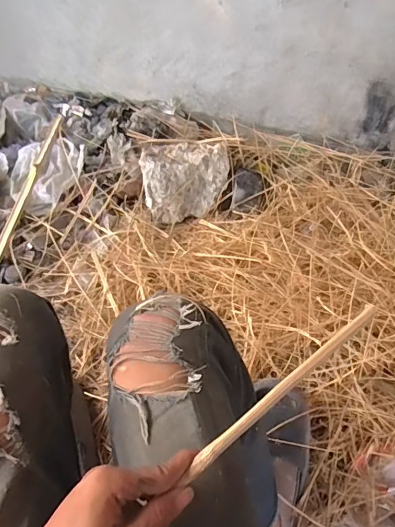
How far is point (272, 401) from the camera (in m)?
0.349
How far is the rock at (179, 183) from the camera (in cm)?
104.2
